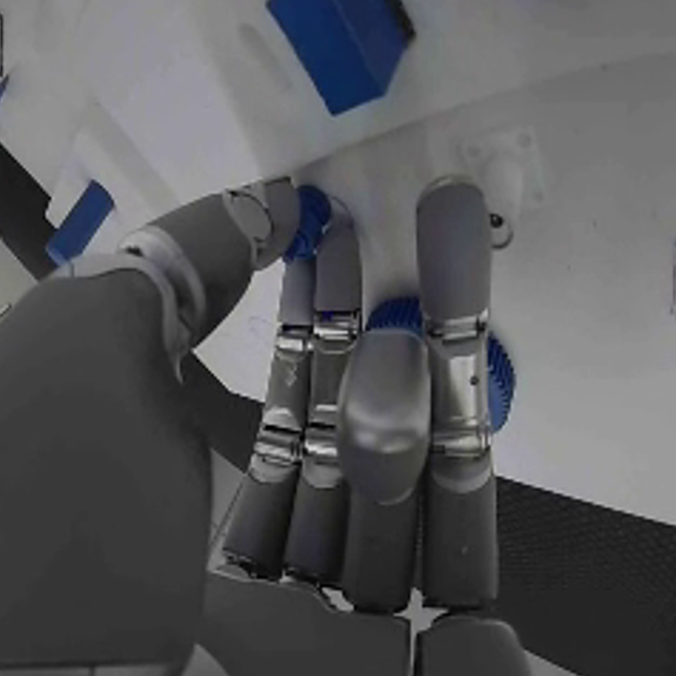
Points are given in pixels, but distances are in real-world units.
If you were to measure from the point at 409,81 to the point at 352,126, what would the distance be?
1.8 centimetres

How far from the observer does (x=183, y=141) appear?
0.126 metres

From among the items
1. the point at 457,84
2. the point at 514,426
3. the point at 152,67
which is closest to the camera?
the point at 457,84

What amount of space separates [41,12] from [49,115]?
0.067m

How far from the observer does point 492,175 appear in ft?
0.293

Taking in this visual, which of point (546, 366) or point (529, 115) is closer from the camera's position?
point (529, 115)

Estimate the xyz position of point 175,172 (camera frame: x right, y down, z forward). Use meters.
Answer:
(-0.064, -0.055, 0.142)

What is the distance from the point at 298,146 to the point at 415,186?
33mm

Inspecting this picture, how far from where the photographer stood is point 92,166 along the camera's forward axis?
0.478ft

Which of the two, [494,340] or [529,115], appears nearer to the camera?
[529,115]

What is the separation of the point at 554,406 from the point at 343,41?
128 mm

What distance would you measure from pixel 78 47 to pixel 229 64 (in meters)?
0.075

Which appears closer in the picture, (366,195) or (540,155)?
(540,155)

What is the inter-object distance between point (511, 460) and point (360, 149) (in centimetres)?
14.2

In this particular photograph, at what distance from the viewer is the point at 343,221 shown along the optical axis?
4.86 inches

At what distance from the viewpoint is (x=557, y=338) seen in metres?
0.115

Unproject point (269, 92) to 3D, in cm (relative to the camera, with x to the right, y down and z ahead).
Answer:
(-1.5, -5.1, 9.3)

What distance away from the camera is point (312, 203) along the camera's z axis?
116 mm

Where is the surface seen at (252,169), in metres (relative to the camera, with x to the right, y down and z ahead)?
(-0.027, -0.045, 0.122)

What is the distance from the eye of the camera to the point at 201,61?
0.309 feet

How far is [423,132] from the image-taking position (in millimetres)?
89

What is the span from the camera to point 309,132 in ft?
0.319

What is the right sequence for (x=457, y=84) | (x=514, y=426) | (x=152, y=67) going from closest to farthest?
(x=457, y=84) → (x=152, y=67) → (x=514, y=426)
